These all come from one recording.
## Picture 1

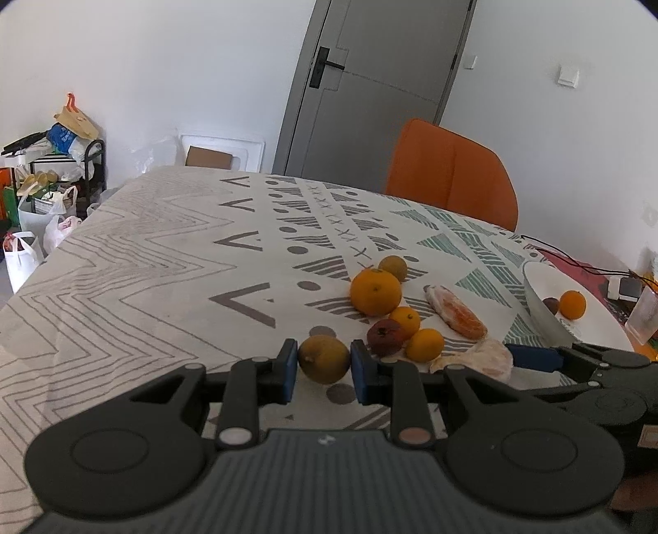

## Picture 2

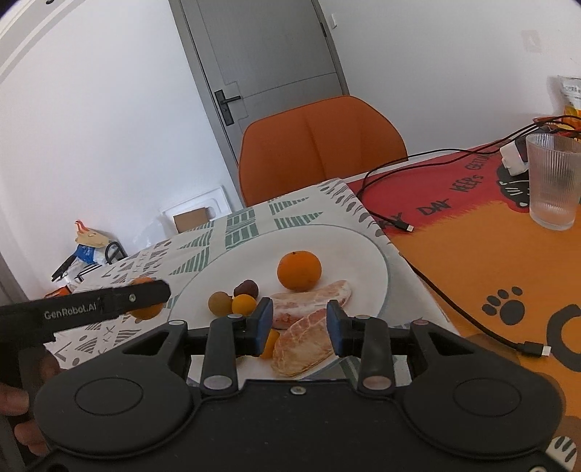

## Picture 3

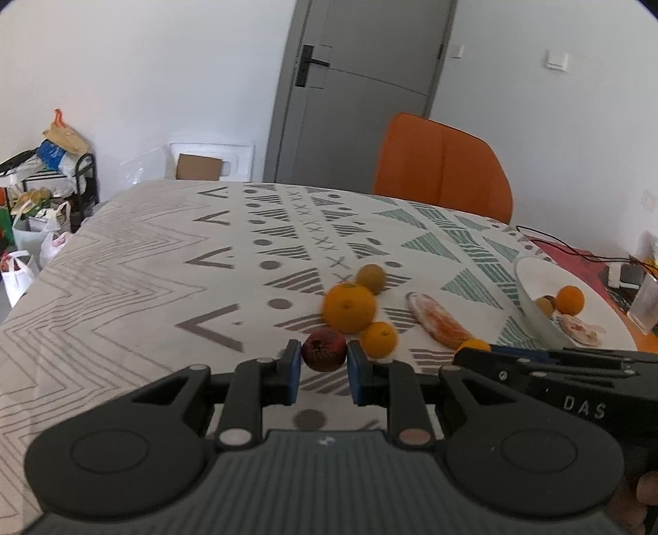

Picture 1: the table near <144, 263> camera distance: 20.6 centimetres.
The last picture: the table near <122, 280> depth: 20.8 centimetres.
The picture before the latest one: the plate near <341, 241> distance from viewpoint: 26.8 centimetres.
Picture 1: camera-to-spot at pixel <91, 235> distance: 21.5 centimetres.
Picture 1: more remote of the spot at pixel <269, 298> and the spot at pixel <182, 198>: The spot at pixel <182, 198>.
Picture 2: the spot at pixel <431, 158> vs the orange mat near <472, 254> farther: The spot at pixel <431, 158>.
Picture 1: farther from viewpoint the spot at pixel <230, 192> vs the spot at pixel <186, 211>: The spot at pixel <230, 192>.
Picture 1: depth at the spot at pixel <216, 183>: 37.4 centimetres.
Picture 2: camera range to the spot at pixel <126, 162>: 150.1 centimetres.
